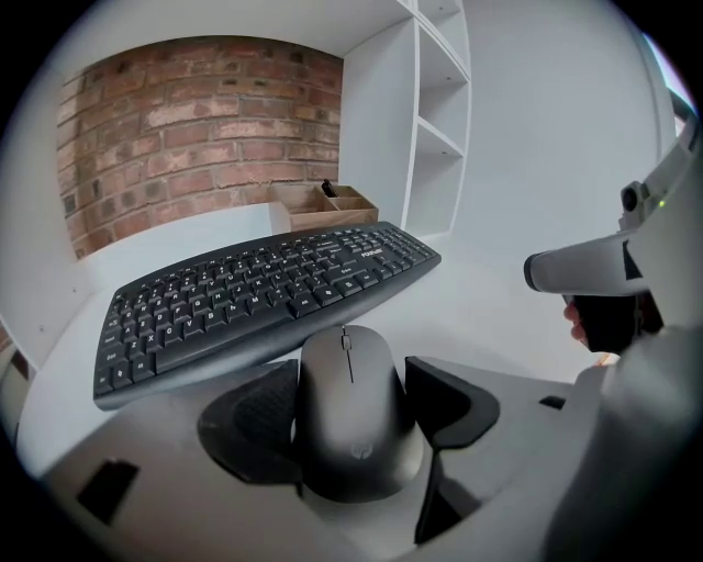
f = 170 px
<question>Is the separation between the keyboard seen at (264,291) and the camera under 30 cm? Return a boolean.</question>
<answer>True</answer>
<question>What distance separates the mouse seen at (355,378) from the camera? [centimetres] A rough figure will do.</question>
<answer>Around 8 cm.</answer>
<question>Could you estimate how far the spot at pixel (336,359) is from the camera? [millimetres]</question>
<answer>Around 88 mm.</answer>
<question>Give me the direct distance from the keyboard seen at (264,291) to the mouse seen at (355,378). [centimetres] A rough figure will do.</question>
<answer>Around 11 cm.</answer>
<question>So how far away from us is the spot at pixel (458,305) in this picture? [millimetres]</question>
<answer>Around 179 mm.</answer>
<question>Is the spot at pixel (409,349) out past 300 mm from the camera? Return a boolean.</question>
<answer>False</answer>
